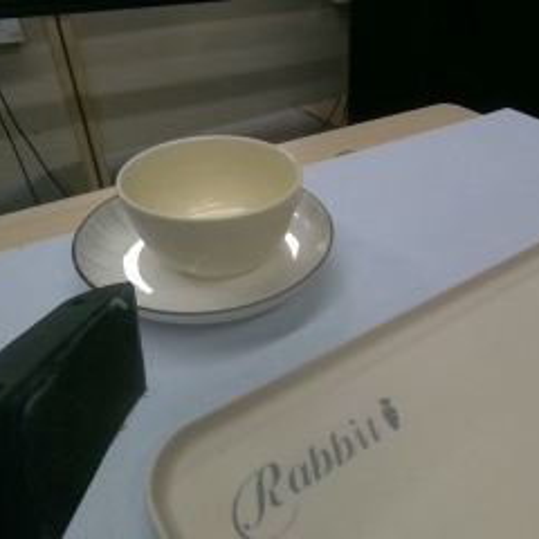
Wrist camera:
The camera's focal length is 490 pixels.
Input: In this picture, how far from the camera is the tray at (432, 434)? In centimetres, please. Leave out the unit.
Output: 25.0
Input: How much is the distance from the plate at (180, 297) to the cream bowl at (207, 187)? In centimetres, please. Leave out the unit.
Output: 10.4
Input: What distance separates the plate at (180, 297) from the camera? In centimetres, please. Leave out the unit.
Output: 32.4
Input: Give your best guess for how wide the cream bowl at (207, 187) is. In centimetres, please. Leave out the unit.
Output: 10.2
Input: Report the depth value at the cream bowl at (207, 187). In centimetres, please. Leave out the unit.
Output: 38.5
